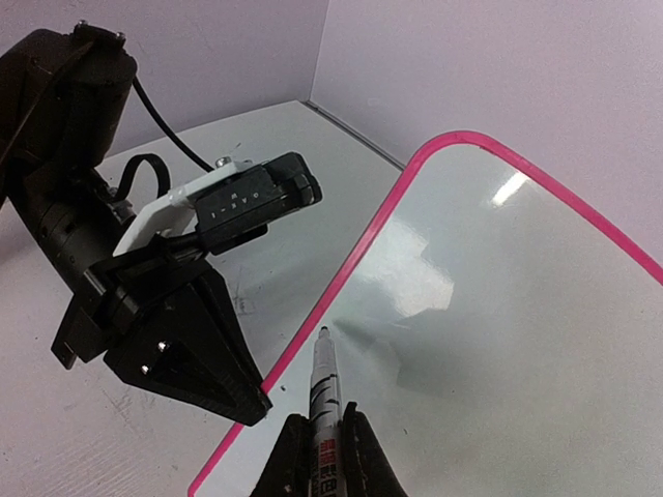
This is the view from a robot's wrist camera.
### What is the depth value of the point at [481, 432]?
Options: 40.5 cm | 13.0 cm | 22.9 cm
13.0 cm

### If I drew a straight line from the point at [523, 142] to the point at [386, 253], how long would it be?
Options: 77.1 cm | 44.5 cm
44.5 cm

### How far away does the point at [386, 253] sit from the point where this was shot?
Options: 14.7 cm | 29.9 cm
14.7 cm

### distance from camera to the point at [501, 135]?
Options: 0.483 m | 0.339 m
0.483 m

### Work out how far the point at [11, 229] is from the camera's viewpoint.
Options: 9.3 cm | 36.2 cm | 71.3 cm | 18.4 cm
36.2 cm

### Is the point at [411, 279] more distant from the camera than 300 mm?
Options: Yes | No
No

